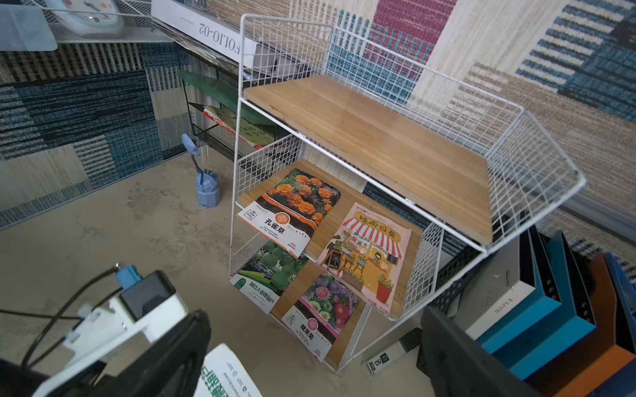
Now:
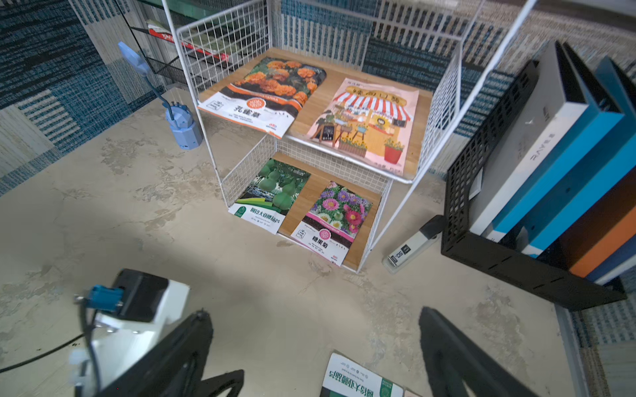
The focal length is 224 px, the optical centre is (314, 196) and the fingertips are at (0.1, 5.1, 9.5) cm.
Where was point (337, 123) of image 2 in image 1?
[343, 252]
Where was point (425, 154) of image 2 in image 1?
[409, 301]
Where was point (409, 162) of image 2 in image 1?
[396, 302]
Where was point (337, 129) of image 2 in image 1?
[343, 258]
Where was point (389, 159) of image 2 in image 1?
[380, 298]
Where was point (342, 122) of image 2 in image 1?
[347, 251]
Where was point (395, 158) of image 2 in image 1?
[384, 298]
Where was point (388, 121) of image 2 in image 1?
[383, 256]
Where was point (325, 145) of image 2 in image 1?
[331, 272]
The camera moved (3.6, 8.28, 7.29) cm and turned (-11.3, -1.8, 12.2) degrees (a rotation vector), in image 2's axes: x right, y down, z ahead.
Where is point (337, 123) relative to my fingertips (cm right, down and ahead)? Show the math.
Match in image 1: (343, 252)
Lens distortion: small, but non-square pixels can throw off triangulation
Depth by eye ≈ 27.7 cm
Right of the camera ≈ 2.9 cm
Down from the camera ≈ -8.4 cm
Offset = (right, down, depth) − fingertips = (2.9, -8.4, 27.7) − (0.1, 5.1, 9.5) = (2.8, -13.5, 18.2) cm
Is that point where the fingertips would close? no
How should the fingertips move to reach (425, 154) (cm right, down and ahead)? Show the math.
Match in image 1: (409, 301)
Lens distortion: small, but non-square pixels can throw off triangulation
Depth by eye ≈ 24.4 cm
Right of the camera ≈ 12.2 cm
Down from the camera ≈ -4.3 cm
Offset = (right, down, depth) − fingertips = (12.2, -4.3, 24.4) − (0.1, 5.1, 9.5) = (12.1, -9.4, 14.9) cm
Is that point where the fingertips would close? no
